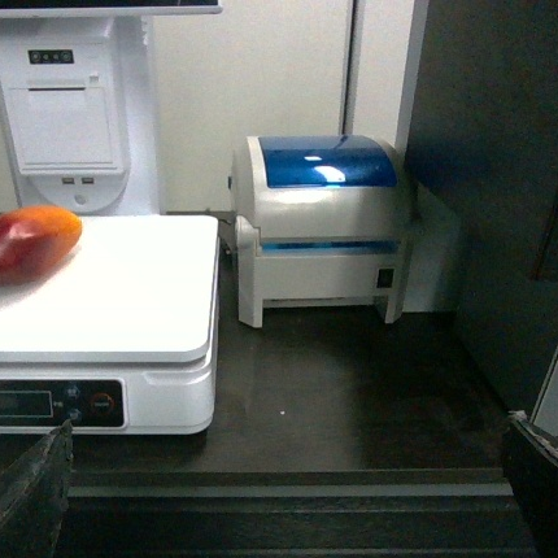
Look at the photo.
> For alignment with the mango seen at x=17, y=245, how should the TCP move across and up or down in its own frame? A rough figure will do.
left by 0.19 meters / down by 0.09 meters
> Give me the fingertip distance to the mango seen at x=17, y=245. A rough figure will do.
approx. 0.37 meters
